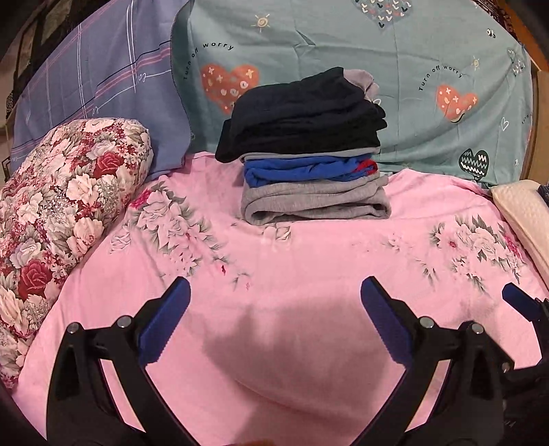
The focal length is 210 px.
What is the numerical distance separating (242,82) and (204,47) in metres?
0.138

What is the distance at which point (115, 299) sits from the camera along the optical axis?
0.219 metres

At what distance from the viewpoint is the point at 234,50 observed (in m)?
0.362

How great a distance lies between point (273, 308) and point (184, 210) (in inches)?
9.52

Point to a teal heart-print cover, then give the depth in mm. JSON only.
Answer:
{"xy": [412, 85], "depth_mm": 350}

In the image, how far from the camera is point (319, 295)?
0.237m

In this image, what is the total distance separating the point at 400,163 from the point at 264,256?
422 mm

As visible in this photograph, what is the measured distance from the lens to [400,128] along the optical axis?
0.406 m

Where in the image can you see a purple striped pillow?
(96,89)

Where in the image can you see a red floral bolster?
[62,212]

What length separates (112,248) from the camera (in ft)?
0.955

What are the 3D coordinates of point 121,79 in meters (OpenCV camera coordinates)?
(-0.440, -0.401, 0.384)

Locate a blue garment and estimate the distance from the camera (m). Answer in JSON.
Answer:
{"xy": [309, 169], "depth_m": 0.301}

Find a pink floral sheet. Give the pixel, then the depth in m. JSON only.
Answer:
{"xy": [309, 274], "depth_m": 0.261}

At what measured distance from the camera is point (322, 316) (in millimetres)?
215

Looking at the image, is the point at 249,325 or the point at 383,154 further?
the point at 383,154

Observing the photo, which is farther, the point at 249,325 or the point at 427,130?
the point at 427,130

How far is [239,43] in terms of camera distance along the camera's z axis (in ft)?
1.155

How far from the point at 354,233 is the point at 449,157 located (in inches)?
17.65

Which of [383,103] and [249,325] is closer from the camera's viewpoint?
[249,325]

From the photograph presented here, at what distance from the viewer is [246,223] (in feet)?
1.053

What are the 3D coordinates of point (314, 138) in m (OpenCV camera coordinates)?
(0.058, -0.116, 0.286)
